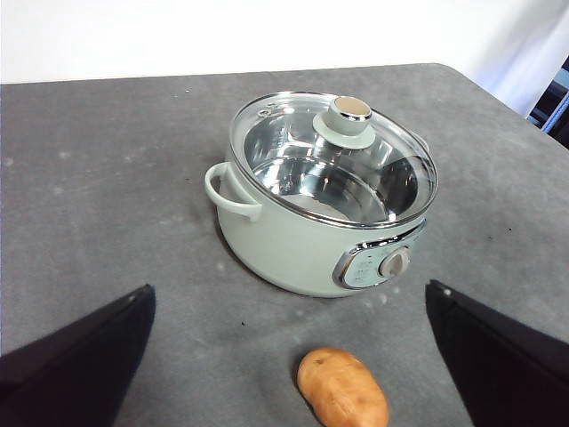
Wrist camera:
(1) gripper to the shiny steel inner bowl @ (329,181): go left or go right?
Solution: right
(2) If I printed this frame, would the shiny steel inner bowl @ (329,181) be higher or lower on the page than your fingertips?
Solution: higher
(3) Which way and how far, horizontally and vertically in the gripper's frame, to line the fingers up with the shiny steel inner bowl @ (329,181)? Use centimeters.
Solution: 5.3cm to the right / 8.3cm down
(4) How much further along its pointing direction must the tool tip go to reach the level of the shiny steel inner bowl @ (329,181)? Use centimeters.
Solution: about 42.7cm
